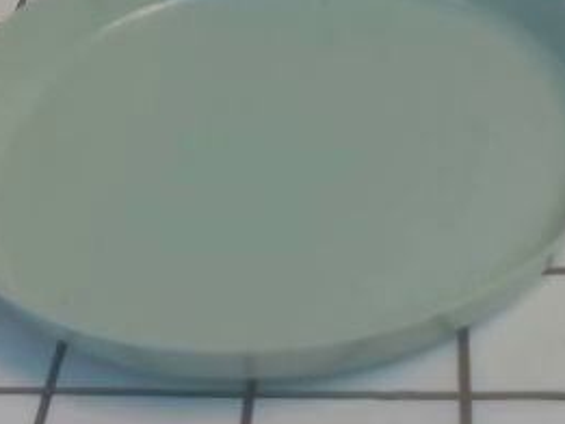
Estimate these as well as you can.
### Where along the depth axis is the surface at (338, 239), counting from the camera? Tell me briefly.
Depth: 33.8 centimetres.

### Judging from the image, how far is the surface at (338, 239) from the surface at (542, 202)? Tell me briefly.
Just about 5.2 centimetres.

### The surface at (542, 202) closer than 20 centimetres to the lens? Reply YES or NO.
NO

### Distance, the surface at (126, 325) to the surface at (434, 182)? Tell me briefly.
Just about 9.1 centimetres.

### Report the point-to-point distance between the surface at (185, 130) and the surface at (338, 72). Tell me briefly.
Just about 5.0 centimetres.

